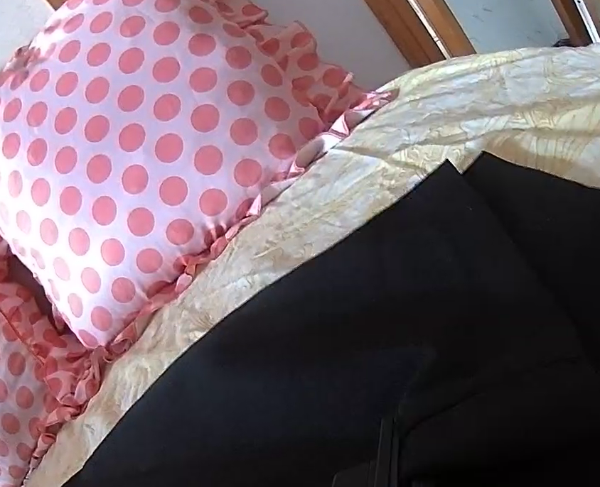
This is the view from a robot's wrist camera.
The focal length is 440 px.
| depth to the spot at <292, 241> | 31.1 cm |
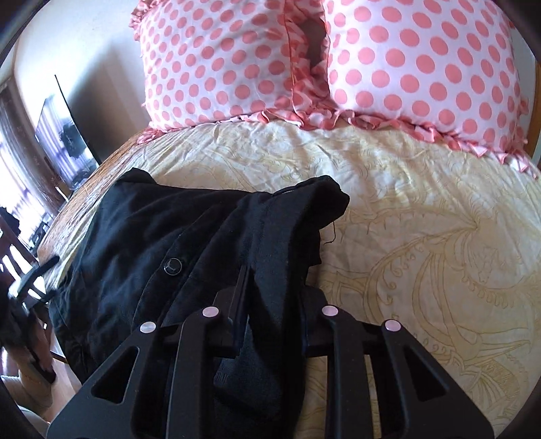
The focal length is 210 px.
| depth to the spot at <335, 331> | 6.5 cm |
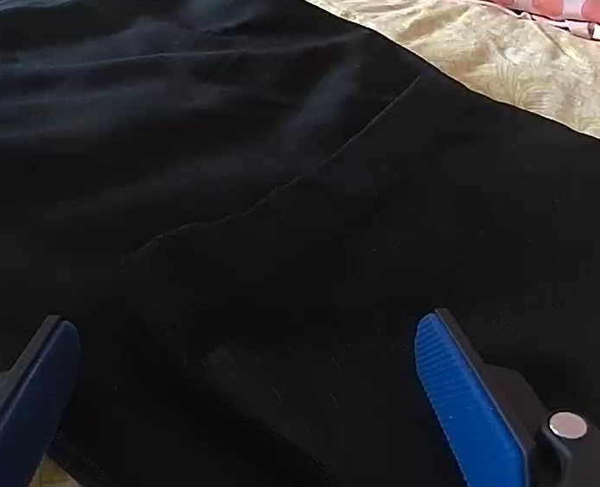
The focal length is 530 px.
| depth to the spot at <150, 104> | 19.8 cm |
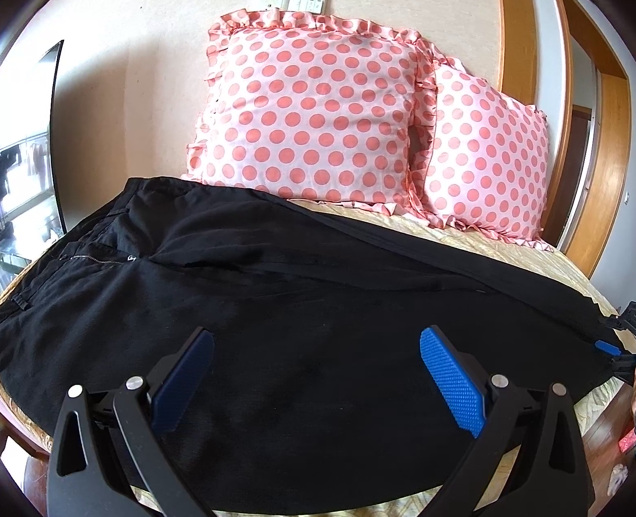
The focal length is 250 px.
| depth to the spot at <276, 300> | 21.8 cm |
